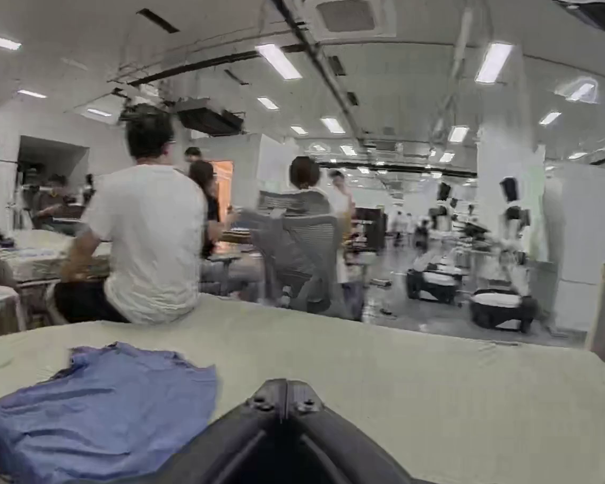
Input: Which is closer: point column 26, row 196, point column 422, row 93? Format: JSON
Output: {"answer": "point column 26, row 196"}
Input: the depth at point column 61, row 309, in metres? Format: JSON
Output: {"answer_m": 0.98}
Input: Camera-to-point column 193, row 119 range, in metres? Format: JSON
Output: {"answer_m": 6.70}
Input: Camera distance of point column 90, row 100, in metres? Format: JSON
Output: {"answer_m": 5.82}
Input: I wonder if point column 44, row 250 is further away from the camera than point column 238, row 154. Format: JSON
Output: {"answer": false}
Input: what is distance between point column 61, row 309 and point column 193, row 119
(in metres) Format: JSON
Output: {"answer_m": 6.80}
